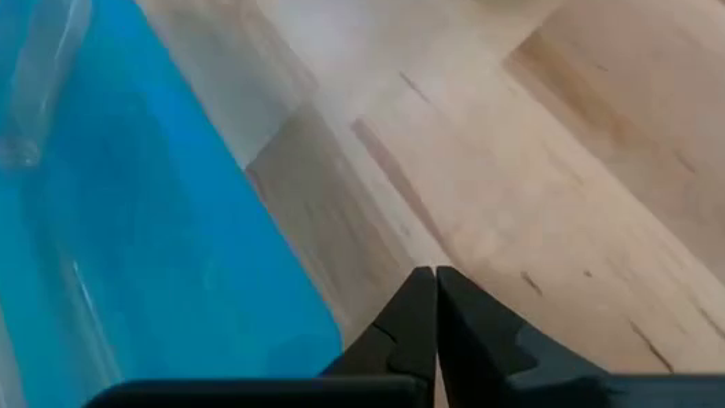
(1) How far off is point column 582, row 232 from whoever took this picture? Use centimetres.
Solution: around 10.6 cm
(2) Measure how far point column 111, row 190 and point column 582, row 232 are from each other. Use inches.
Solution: around 7.7 in
